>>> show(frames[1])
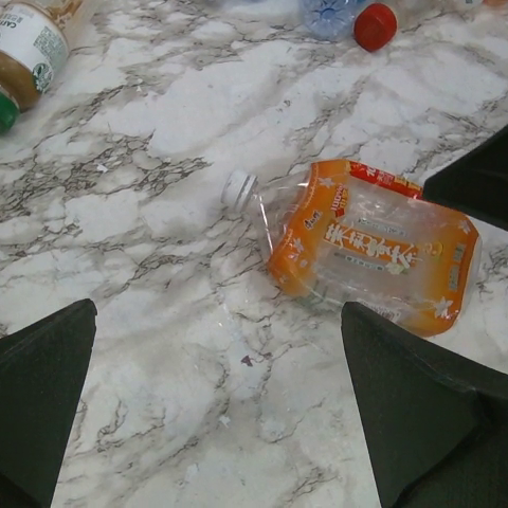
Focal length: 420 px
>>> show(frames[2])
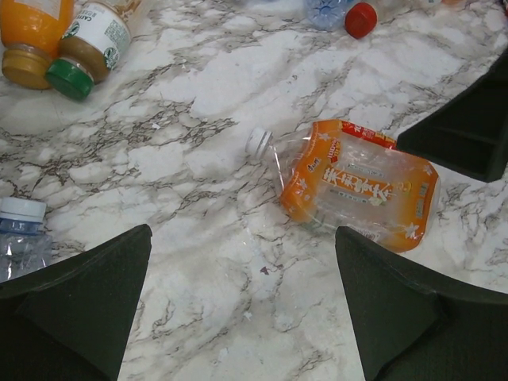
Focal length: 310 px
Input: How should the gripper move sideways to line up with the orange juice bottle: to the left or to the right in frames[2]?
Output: right
